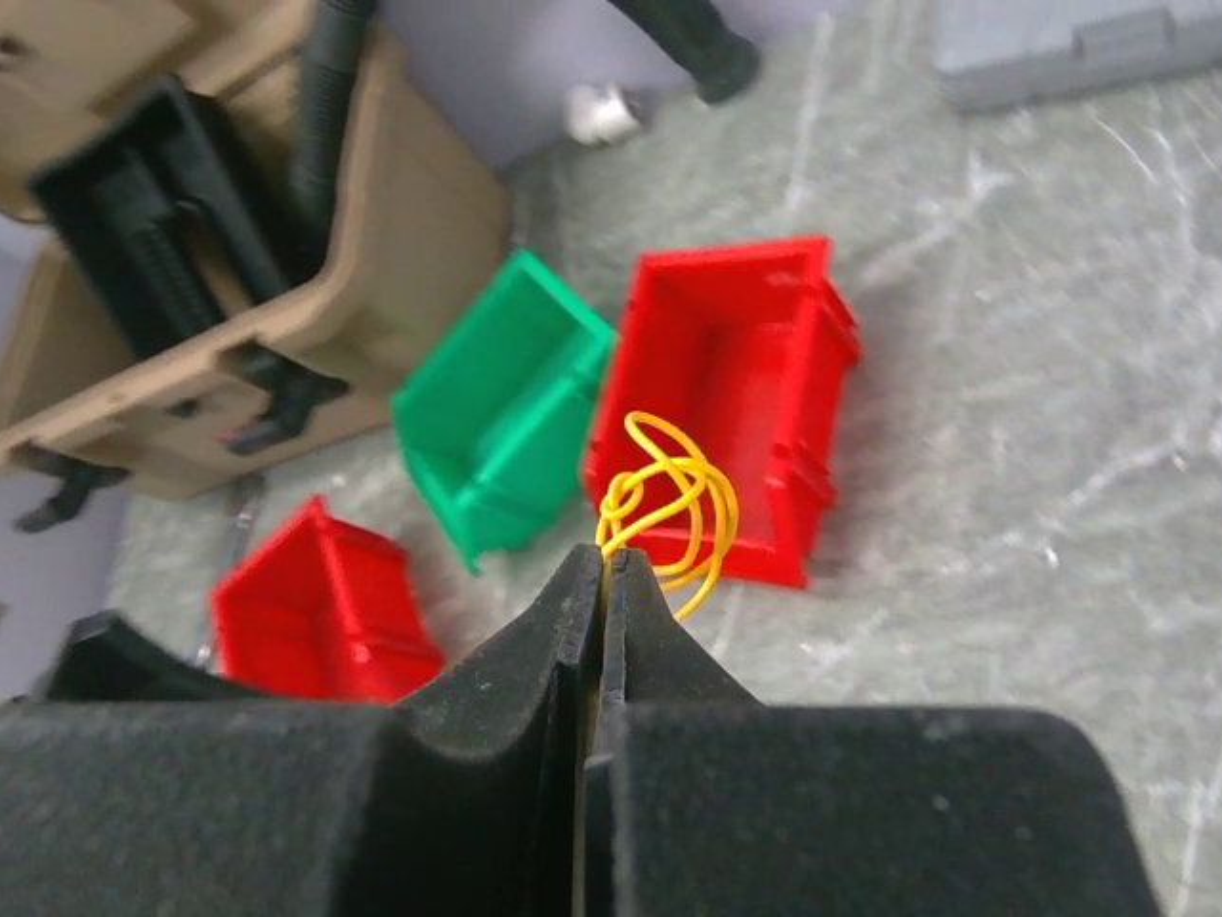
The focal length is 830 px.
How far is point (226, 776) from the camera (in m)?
0.03
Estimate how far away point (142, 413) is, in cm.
61.1
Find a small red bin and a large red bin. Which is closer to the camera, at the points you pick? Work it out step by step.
Small red bin: at (317, 629), depth ≈ 63.8 cm
Large red bin: at (739, 344), depth ≈ 53.1 cm
Depths: 53.1 < 63.8
Closer: large red bin
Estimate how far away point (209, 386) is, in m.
0.56
